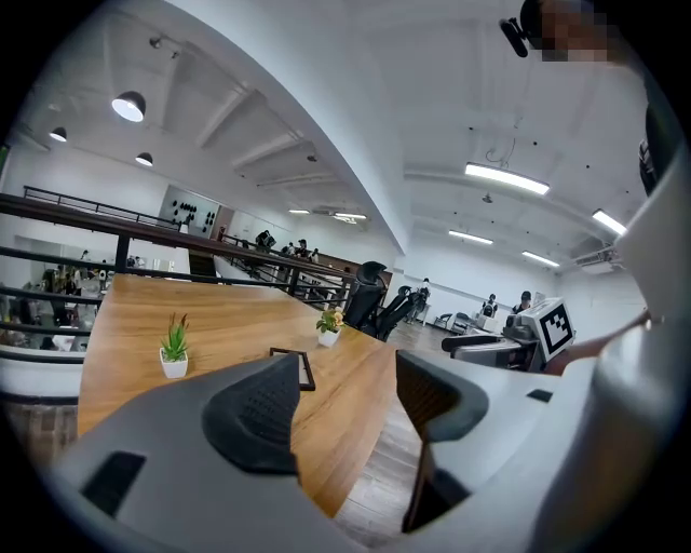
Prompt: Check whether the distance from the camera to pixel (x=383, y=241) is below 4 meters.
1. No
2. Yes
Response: 1

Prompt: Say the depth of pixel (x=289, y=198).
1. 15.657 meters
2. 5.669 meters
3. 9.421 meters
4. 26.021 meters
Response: 2

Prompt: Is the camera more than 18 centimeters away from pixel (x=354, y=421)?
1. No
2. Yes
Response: 2

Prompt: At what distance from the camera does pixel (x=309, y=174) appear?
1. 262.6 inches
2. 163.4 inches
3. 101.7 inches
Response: 2

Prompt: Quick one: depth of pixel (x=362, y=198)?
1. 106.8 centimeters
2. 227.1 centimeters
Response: 2

